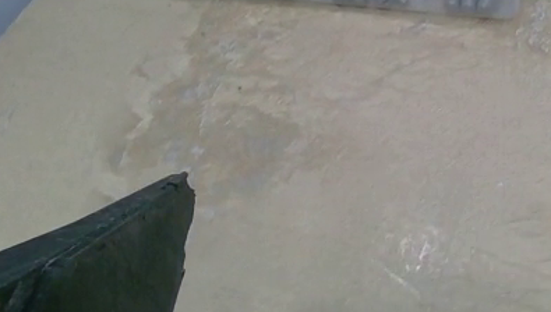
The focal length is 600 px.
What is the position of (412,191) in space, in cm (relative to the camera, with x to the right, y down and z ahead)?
(5.2, 1.4, 22.5)

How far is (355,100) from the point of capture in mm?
255

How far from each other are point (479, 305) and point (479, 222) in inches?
1.19

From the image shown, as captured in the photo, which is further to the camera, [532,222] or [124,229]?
[532,222]

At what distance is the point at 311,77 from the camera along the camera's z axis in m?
0.269

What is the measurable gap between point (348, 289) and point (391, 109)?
7.7cm

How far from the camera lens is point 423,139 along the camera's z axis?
0.771ft

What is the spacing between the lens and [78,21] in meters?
0.334

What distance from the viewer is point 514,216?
208mm

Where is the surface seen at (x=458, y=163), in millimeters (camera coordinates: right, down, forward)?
(71, 3, 225)

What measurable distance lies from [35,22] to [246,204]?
0.174 meters

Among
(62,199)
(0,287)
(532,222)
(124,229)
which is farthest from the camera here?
(62,199)

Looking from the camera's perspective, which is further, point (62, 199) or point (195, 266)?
point (62, 199)

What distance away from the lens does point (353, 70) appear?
26.4 centimetres

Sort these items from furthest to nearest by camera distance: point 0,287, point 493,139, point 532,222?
point 493,139, point 532,222, point 0,287

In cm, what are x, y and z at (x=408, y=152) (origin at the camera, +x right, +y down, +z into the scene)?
(5.3, -0.1, 23.4)

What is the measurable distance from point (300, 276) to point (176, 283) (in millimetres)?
80

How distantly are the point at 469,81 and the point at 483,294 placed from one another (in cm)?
9.1

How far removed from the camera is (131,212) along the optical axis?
0.126 m

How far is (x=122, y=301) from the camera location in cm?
12.2

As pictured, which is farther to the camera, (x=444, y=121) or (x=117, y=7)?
(x=117, y=7)

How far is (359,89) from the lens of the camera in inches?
10.12

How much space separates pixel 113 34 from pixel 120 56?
17 mm
